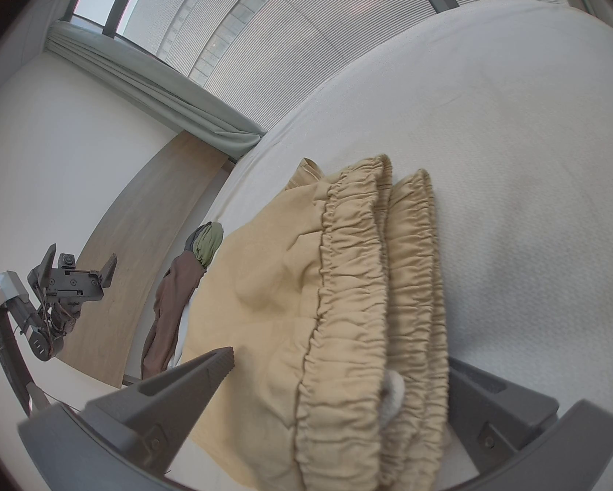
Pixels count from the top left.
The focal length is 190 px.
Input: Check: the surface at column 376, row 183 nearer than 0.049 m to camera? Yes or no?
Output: no
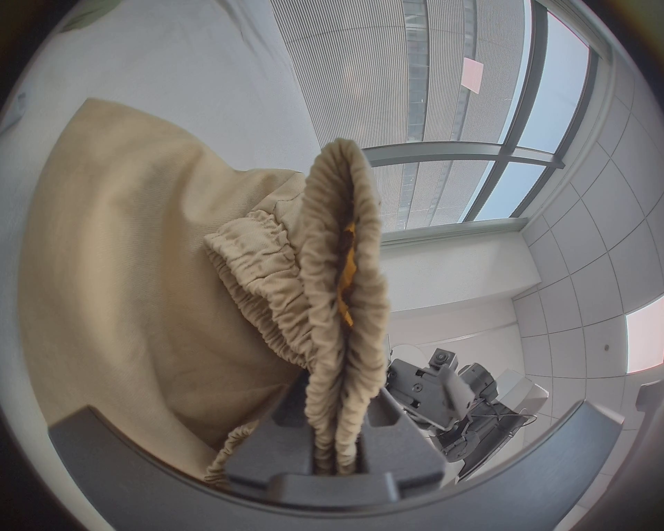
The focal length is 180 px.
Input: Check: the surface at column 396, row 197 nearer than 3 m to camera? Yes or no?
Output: yes
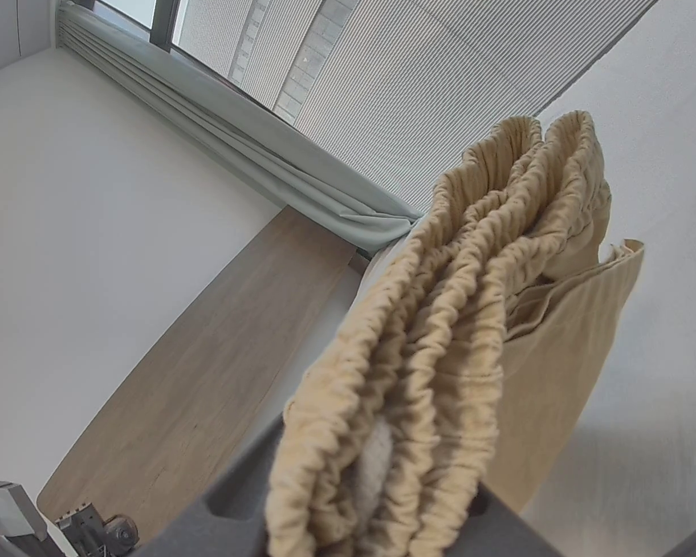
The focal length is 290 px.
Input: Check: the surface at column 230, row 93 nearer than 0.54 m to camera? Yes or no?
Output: no
